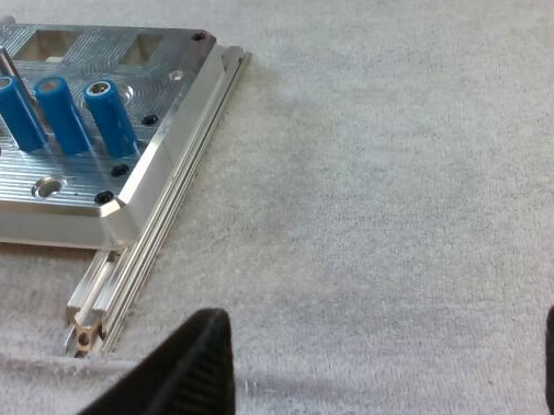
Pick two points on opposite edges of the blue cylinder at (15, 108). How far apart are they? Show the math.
Physical size: about 4.7 cm
Edges: (0, 76), (34, 149)
Apparent size = sqrt((34 - 0)^2 + (149 - 76)^2) = 81 px
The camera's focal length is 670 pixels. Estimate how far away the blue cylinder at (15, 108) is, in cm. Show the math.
Distance from the camera = focal length * physical size / apparent size = 670 * 4.7 / 81 = 38.9 cm
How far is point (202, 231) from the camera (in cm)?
42.8
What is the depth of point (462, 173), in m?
0.451
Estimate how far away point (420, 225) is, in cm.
42.1
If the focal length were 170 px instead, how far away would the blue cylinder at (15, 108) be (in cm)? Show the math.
Distance from the camera = focal length * physical size / apparent size = 170 * 4.7 / 81 = 9.9 cm
